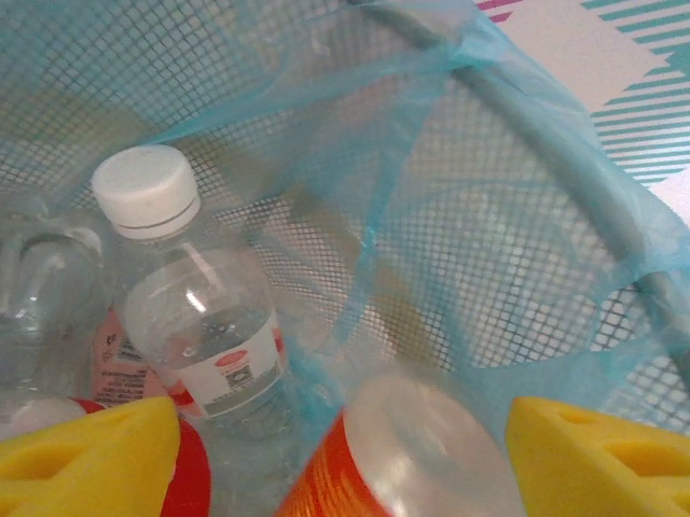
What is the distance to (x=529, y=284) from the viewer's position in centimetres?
12.1

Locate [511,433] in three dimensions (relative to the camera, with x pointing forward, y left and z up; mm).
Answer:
(92, -38, -38)

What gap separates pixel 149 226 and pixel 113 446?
0.087 m

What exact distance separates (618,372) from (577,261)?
31 mm

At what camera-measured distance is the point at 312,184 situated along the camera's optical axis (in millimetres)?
142

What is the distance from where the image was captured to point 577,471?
0.221ft

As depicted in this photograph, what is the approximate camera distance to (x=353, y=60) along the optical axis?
0.106 m

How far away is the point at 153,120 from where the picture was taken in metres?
0.126

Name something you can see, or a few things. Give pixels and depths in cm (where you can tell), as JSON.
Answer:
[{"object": "bin", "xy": [518, 270], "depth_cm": 12.2}, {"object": "white-capped bottle", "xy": [188, 313], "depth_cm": 15.7}, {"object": "orange-labelled bottle", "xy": [415, 458]}]

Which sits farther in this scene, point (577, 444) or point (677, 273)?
point (677, 273)

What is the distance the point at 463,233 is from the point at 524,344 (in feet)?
0.127

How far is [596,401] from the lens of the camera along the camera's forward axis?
115 mm

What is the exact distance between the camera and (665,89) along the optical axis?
9.73 inches

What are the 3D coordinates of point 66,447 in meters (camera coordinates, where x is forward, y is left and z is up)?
(0.069, 0.045, -0.031)

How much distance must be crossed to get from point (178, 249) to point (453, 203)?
95 millimetres

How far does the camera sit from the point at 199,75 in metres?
0.114

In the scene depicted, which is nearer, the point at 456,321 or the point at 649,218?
the point at 649,218

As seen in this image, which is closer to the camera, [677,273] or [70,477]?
[70,477]
